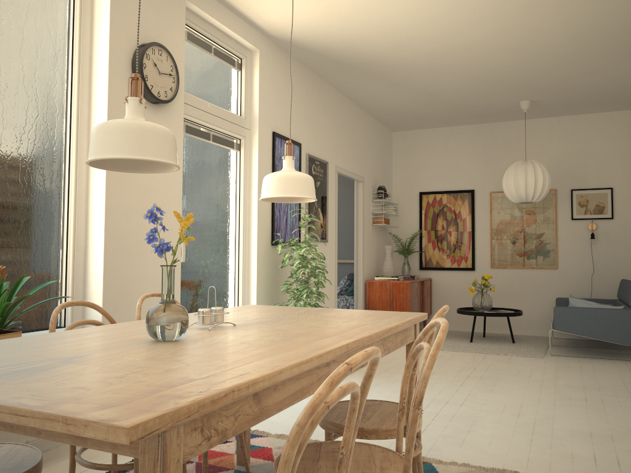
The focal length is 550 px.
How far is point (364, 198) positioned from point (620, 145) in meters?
3.32

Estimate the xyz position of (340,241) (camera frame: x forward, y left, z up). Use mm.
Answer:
(8459, -386, -143)

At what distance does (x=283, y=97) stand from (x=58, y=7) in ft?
7.53

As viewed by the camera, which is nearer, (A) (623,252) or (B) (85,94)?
(B) (85,94)

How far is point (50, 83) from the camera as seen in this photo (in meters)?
2.93

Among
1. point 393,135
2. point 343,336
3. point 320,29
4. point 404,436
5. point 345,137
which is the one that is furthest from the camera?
point 393,135

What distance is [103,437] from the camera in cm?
77

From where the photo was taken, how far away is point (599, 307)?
5.49m

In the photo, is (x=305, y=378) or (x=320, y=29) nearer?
(x=305, y=378)

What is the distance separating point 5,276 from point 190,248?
1.53m

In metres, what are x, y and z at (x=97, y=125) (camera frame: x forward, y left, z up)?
(1.33, 0.53, 0.26)

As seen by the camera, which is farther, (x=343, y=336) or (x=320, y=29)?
(x=320, y=29)

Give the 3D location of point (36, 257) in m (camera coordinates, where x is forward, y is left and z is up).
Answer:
(2.84, 1.45, -0.13)

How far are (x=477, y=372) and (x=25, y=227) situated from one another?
3.76 metres

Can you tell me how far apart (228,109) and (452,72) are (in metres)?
2.50

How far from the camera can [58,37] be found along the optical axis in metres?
2.98

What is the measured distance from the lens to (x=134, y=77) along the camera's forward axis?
140cm

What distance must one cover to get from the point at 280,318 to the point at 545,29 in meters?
3.73

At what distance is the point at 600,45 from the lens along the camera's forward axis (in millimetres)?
4841

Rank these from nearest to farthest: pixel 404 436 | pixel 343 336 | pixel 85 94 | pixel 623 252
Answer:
1. pixel 343 336
2. pixel 404 436
3. pixel 85 94
4. pixel 623 252

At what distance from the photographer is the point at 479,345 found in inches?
245

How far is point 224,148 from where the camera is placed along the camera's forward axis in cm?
432

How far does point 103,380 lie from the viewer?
3.39 ft
